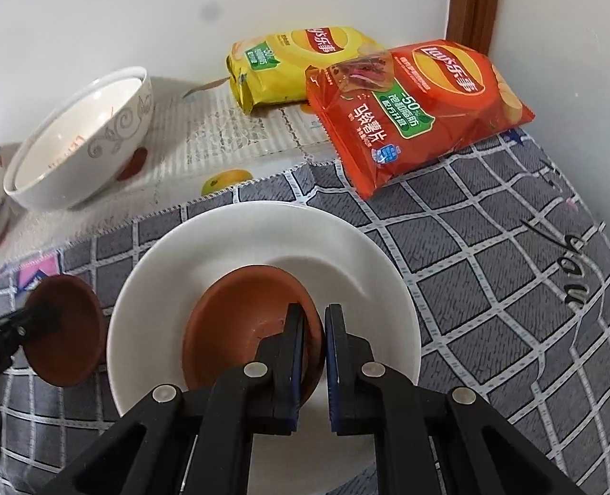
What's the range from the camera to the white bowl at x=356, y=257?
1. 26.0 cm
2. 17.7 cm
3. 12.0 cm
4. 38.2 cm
3. 12.0 cm
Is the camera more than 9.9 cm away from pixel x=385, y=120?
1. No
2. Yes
2. Yes
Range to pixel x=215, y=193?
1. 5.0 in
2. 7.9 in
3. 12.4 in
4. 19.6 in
2. 7.9 in
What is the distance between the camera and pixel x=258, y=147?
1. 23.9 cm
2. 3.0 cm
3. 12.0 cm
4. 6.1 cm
1. 23.9 cm
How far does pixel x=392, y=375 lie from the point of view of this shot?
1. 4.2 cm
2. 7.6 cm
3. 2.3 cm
2. 7.6 cm
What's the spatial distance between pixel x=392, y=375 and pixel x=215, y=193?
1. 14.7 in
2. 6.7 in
2. 6.7 in
